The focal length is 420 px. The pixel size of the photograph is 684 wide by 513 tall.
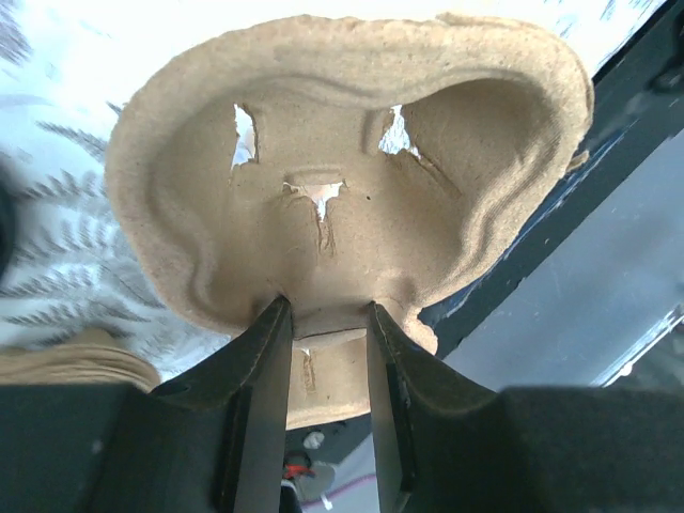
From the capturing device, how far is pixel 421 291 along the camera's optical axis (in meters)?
0.144

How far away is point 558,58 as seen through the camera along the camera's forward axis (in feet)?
0.257

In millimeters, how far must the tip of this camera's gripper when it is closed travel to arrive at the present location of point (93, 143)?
131

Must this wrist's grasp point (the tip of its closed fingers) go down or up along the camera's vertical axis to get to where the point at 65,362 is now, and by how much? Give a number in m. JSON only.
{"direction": "down", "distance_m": 0.026}

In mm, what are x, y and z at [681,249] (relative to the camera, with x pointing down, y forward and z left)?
(-14, 521, -438)

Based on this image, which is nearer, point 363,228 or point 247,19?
point 363,228

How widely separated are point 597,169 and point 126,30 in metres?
0.359

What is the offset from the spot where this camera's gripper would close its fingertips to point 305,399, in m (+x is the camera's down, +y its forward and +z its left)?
(0.036, 0.014, 0.010)

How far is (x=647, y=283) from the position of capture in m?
0.531

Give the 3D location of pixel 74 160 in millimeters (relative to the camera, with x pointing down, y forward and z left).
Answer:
(-44, 185, 115)

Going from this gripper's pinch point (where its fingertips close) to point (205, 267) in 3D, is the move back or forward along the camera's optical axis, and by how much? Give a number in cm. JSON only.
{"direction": "back", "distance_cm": 3.2}

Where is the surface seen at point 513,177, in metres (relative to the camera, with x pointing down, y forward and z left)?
(-0.020, 0.103, -0.044)

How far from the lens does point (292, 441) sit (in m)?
0.372

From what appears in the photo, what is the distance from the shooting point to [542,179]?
10.3 cm

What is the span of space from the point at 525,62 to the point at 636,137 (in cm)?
35.9

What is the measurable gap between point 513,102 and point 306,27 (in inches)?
1.95

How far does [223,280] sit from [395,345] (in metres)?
0.061

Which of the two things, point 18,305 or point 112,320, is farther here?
point 112,320

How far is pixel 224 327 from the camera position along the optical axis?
0.139 meters

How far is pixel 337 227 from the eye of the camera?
0.146 metres

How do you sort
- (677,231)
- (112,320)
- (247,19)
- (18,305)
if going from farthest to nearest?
(677,231) > (112,320) > (18,305) > (247,19)

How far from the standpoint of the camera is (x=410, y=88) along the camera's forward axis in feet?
0.249

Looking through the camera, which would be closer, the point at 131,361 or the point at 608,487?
the point at 608,487

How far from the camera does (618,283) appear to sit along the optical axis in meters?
0.494

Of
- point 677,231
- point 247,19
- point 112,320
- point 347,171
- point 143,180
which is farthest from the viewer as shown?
point 677,231

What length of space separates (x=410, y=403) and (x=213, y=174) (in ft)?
0.260

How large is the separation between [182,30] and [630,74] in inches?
12.45
